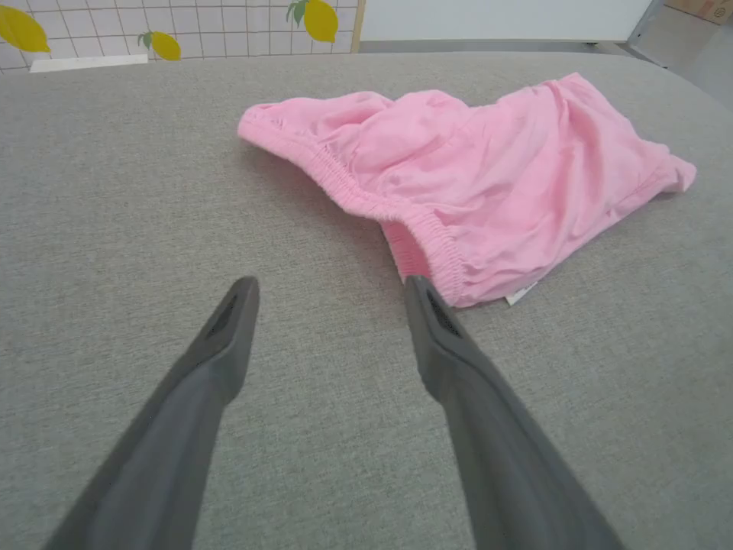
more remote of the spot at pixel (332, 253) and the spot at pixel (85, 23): The spot at pixel (85, 23).
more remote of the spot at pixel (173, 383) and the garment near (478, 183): The garment near (478, 183).
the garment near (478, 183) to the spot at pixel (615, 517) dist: 17.8 cm.
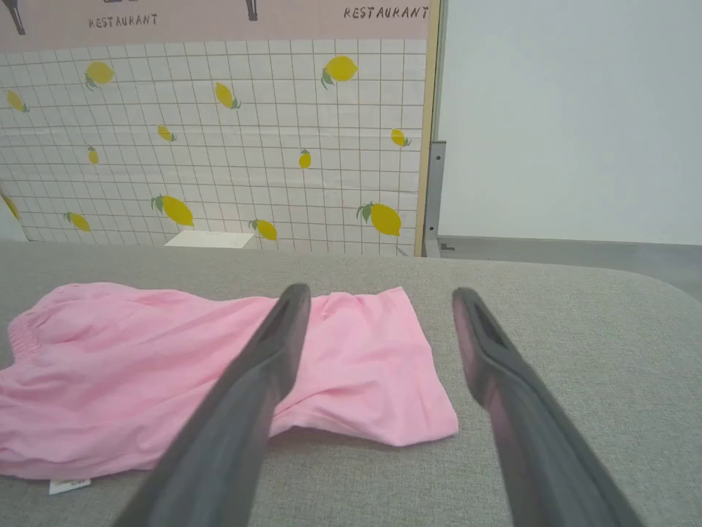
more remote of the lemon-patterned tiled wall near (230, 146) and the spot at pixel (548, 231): The spot at pixel (548, 231).
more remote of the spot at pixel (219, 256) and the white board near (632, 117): The white board near (632, 117).
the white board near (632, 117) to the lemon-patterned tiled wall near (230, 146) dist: 106.3 cm.
